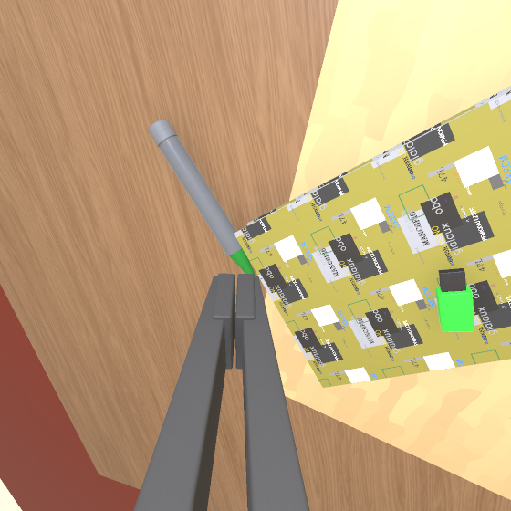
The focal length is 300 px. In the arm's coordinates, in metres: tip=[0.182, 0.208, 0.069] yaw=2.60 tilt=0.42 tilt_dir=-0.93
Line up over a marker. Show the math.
Marker: pixel (199, 192)
Spot straight below the gripper: (295, 227)
Offset right in the image ≈ -0.077 m
Offset up in the image ≈ 0.013 m
Image right, in the arm's axes = (cos(yaw), sin(yaw)) = (cos(2.60), sin(2.60)) = (-0.857, 0.516)
Image up, in the arm's axes = (-sin(yaw), cos(yaw)) = (-0.516, -0.857)
Move = offset right * image right + offset up * image up = -0.077 * (-0.857, 0.516) + 0.013 * (-0.516, -0.857) = (0.059, -0.051) m
New position = tip + move = (0.182, 0.208) + (0.059, -0.051) = (0.241, 0.157) m
Length of the move = sqrt(0.059^2 + (-0.051)^2) = 0.078 m
Lined up before moving (within 0.02 m)? 0.078 >= 0.02, so no
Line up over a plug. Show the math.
Plug: pixel (454, 301)
Spot straight below the gripper: (295, 227)
Offset right in the image ≈ 0.096 m
Offset up in the image ≈ -0.026 m
Image right, in the arm's axes = (cos(yaw), sin(yaw)) = (cos(2.60), sin(2.60)) = (-0.857, 0.516)
Image up, in the arm's axes = (-sin(yaw), cos(yaw)) = (-0.516, -0.857)
Move = offset right * image right + offset up * image up = 0.096 * (-0.857, 0.516) + (-0.026) * (-0.516, -0.857) = (-0.069, 0.072) m
New position = tip + move = (0.182, 0.208) + (-0.069, 0.072) = (0.113, 0.280) m
Length of the move = sqrt((-0.069)^2 + 0.072^2) = 0.100 m
Lined up before moving (within 0.02 m)? 0.100 >= 0.02, so no
